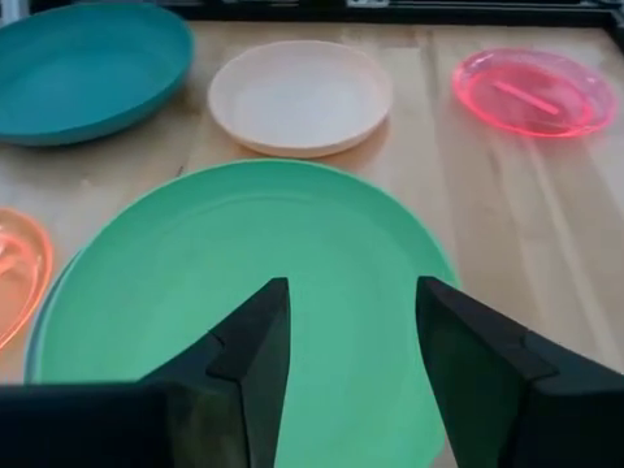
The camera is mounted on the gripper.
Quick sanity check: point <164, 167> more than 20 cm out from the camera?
yes
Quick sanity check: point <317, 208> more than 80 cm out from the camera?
no
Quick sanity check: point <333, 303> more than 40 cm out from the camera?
no
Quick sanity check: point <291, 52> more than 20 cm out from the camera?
yes
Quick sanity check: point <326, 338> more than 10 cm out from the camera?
yes
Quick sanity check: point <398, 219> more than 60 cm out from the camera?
no
